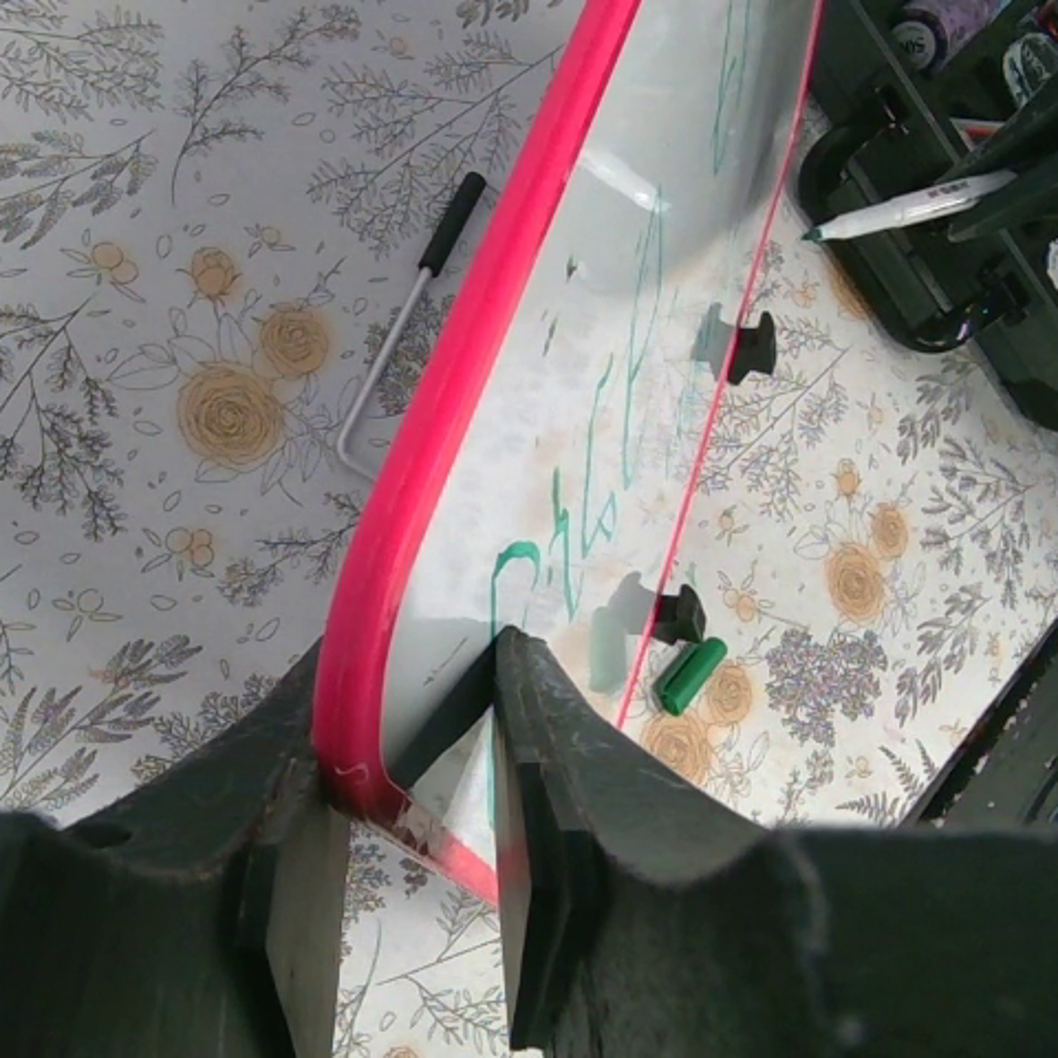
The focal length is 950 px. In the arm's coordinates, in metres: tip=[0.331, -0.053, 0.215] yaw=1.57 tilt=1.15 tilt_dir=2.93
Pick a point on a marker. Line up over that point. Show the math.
Marker: pixel (946, 199)
Going straight down, the gripper lands at: (433, 658)
Gap right in the image: about 0.218 m
Gap up in the image: about 0.175 m
Image right, in the arm's axes = (cos(yaw), sin(yaw)) = (cos(1.57), sin(1.57)) = (0.001, 1.000)
Image up, in the arm's axes = (-sin(yaw), cos(yaw)) = (-1.000, 0.001)
Move = gap right * image right + gap up * image up = 0.218 * (0.001, 1.000) + 0.175 * (-1.000, 0.001) = (-0.175, 0.218) m
Goal = tip + move = (0.331, -0.053) + (-0.175, 0.218) = (0.156, 0.165) m
Length of the move = sqrt((-0.175)^2 + 0.218^2) = 0.280 m
Lined up before the move (within 0.02 m)? 0.280 >= 0.02, so no
